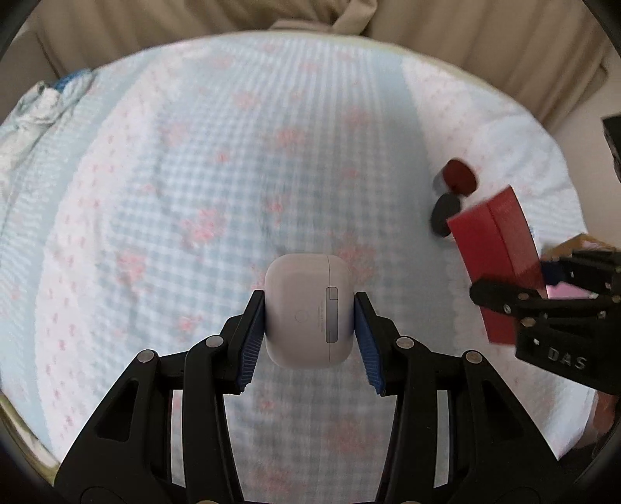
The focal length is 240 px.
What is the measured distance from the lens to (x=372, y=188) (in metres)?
0.278

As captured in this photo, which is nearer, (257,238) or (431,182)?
(257,238)

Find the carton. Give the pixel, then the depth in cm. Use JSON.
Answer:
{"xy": [495, 252], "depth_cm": 11.7}

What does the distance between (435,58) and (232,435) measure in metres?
0.938

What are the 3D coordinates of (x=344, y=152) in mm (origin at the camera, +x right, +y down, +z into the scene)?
(46, -117, 295)

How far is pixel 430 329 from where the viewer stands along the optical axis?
0.222m

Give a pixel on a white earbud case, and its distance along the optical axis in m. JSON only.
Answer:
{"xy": [309, 308], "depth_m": 0.100}

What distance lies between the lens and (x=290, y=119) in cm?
31.0

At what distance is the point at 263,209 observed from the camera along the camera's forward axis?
25.7cm

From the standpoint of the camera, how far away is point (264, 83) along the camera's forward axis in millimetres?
342

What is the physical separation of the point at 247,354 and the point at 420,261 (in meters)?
0.230

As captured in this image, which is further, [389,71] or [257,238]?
[389,71]

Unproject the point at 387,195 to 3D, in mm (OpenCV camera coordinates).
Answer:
(97, -57, 277)

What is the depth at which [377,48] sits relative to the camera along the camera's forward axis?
0.437 metres

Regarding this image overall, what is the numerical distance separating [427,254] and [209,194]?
26.5 cm

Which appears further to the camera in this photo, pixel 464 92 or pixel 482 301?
pixel 464 92

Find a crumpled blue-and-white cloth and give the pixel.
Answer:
[42, 104]

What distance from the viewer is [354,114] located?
1.065ft

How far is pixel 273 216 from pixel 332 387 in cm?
18.6

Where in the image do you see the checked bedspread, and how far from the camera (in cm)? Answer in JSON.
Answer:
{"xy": [193, 174], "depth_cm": 26.6}

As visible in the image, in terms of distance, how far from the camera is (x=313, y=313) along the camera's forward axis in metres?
0.099
